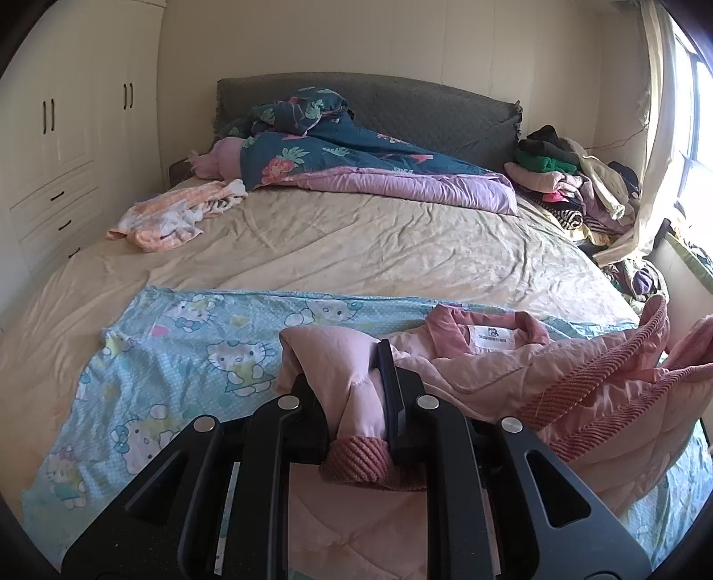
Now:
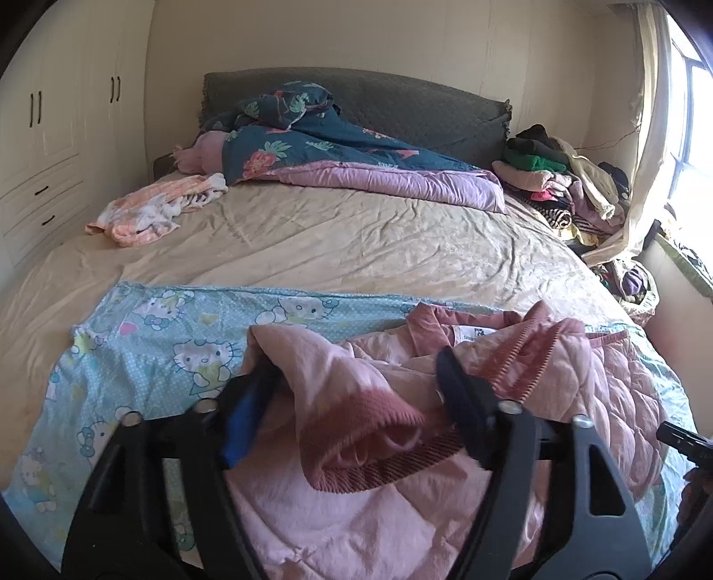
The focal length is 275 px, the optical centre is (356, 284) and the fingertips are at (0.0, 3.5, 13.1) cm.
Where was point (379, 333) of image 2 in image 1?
[401, 333]
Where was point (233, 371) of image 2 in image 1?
[267, 369]
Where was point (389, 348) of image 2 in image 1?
[410, 345]
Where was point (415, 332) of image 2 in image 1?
[434, 331]
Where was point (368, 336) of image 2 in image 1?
[391, 336]
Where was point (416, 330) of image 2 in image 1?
[434, 329]
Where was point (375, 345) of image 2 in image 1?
[398, 344]
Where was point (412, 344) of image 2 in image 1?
[432, 342]
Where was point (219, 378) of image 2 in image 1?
[253, 376]
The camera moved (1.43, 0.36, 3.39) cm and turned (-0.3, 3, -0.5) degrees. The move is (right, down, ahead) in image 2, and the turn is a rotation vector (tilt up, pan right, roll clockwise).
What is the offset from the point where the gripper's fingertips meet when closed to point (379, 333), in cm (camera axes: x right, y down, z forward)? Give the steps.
Match in image 1: (401, 333)
Lens distortion: small
With the camera's turn undone = (401, 333) rotated by (0.3, -3, 0.5) degrees = (386, 331)
Shift in x = 386 - 379 = 7 px, too small to triangulate
Depth ~ 38.4 cm
Right of the camera ~ 3.4 cm
Down from the camera ~ 7.0 cm
Offset = (right, down, depth) - fingertips = (3.4, 7.0, 38.4) - (0.0, 3.5, 13.1) = (3.4, 3.5, 25.3) cm
Is that point where the fingertips would close? no
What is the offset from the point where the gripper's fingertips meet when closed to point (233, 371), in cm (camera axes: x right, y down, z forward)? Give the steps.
Match in image 1: (267, 369)
Lens distortion: too large to triangulate
Depth ~ 32.2 cm
Right of the camera ~ -16.1 cm
Down from the camera ~ 11.5 cm
Offset = (right, down, depth) - fingertips = (-16.1, 11.5, 32.2) - (0.0, 3.5, 13.1) = (-16.1, 8.0, 19.1) cm
Is that point where the fingertips would close? no
